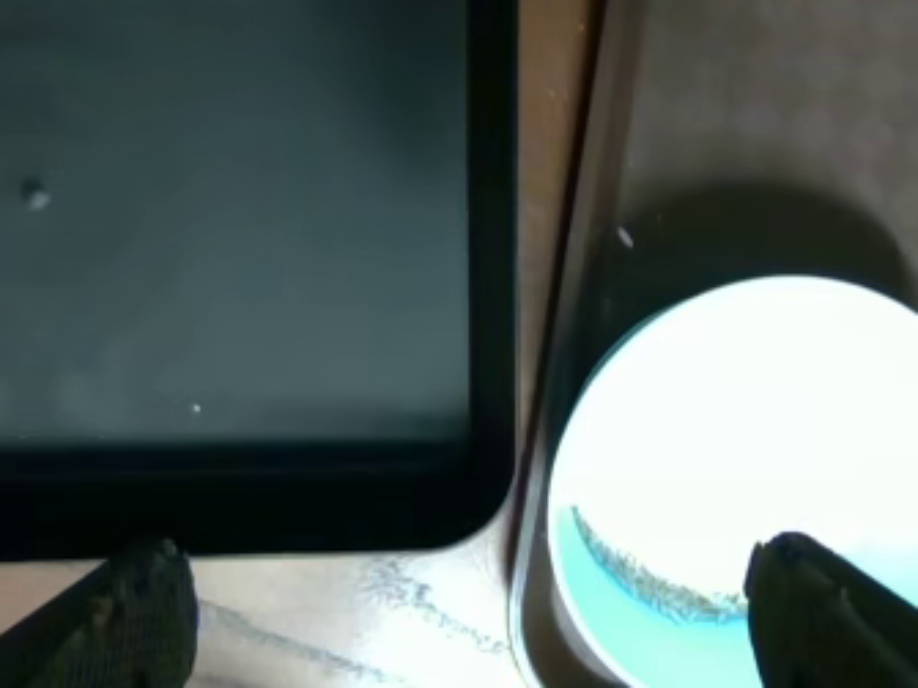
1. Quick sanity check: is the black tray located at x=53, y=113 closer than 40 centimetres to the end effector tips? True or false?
true
